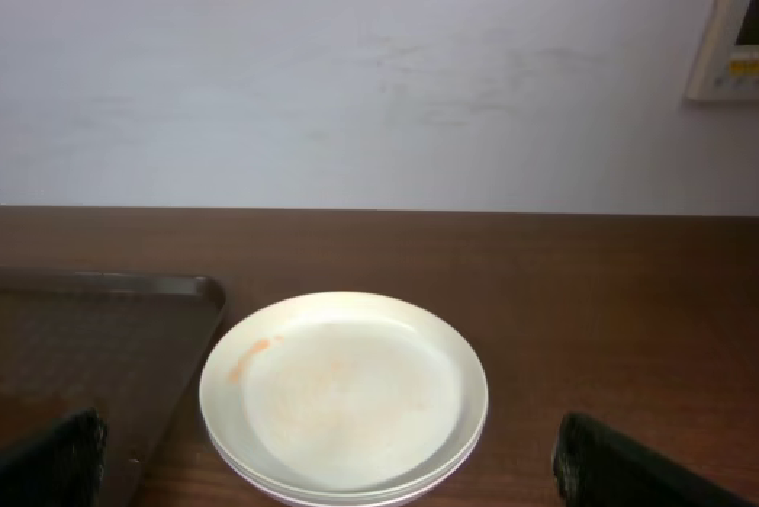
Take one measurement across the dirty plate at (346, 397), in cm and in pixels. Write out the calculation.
True span ≈ 18.4 cm
Edges: (200, 400), (486, 400)
Span in the image = 486 − 200 = 286 px
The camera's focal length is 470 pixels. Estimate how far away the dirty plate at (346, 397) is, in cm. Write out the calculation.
Distance from the camera = focal length × true span ÷ span in the image = 470 × 18.4 ÷ 286 = 30.2 cm
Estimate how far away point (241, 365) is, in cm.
34.5
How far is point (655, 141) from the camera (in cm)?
54.1
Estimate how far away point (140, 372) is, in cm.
36.1
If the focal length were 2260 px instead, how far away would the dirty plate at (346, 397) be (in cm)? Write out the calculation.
Distance from the camera = focal length × true span ÷ span in the image = 2260 × 18.4 ÷ 286 = 145.4 cm
